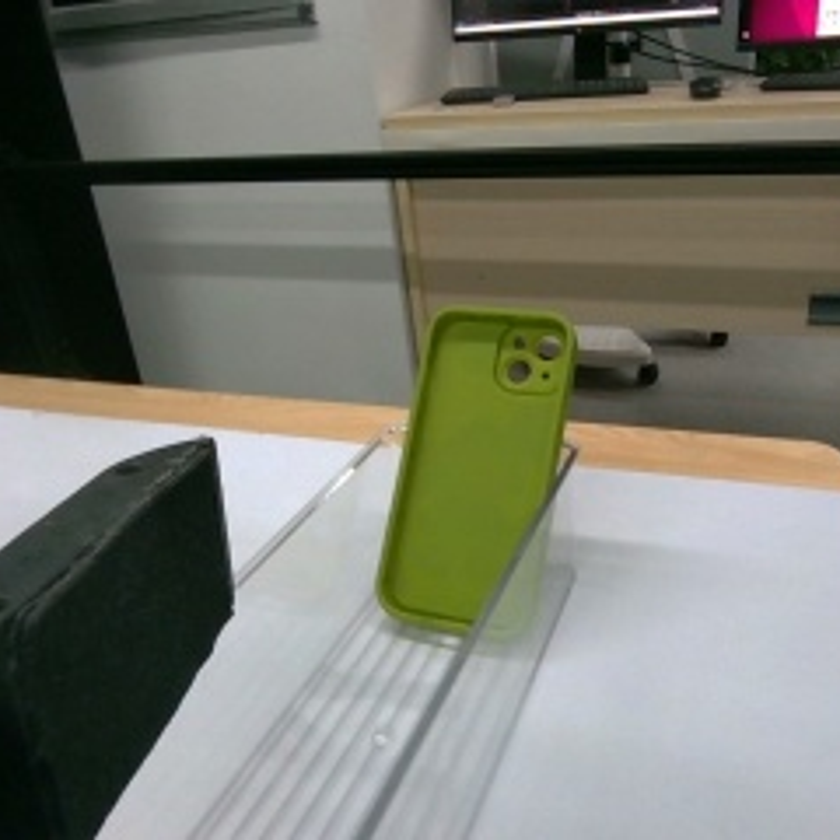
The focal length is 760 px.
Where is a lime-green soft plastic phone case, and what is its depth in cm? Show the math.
Pixel: (484, 439)
Opposite edges: (446, 627), (509, 311)
Apparent size = √((509 - 446)² + (627 - 311)²) = 322 px
Actual size ≈ 15.3 cm
Depth = focal length × actual size / apparent size = 760 × 15.3 / 322 = 36.1 cm
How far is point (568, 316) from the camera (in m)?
1.569
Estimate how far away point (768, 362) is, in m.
2.171
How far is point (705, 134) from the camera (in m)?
1.313
